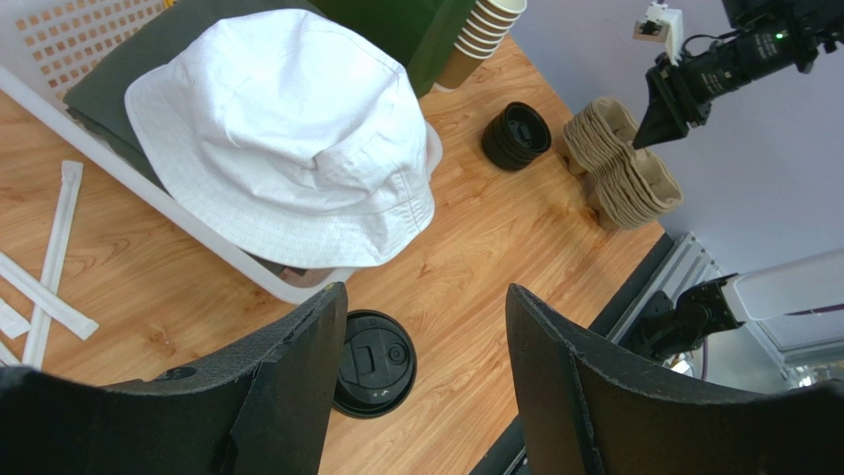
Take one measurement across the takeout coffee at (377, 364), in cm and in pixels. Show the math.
Physical size: about 8.3 cm
Edges: (369, 417), (386, 315)
Size in pixels = sqrt((386 - 369)^2 + (417 - 315)^2) = 103 px
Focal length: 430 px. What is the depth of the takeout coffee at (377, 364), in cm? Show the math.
Depth = focal length * physical size / size in pixels = 430 * 8.3 / 103 = 34.7 cm
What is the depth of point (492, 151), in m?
0.652
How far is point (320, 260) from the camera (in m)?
0.364
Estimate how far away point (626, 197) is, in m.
0.668
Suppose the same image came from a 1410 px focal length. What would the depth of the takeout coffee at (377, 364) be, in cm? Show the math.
Depth = focal length * physical size / size in pixels = 1410 * 8.3 / 103 = 113.6 cm
